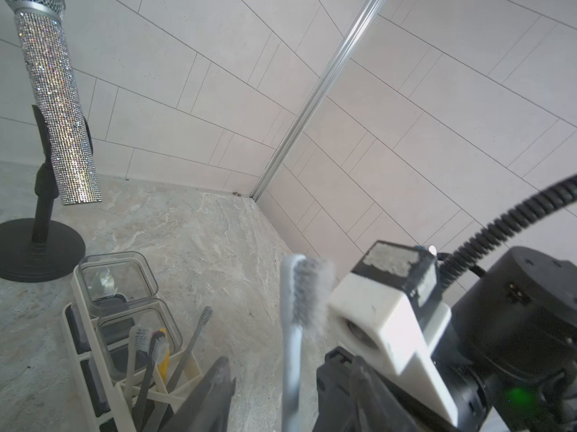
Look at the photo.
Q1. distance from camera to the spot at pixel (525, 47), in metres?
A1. Around 0.55 m

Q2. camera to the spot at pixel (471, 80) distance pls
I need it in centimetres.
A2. Around 60 cm

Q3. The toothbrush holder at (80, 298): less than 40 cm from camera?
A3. Yes

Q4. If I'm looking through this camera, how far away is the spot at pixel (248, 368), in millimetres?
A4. Around 429 mm

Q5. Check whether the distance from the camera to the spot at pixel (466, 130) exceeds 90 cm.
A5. No

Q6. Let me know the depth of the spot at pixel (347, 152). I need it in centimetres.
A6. Around 77 cm

